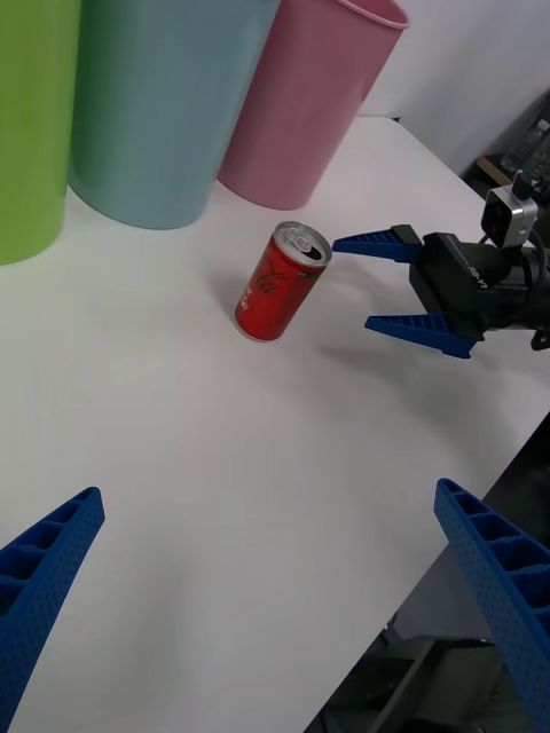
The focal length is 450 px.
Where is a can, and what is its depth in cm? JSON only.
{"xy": [292, 260], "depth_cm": 35.2}
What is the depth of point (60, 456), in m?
0.300
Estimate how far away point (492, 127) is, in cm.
127.9
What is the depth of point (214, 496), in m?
0.322
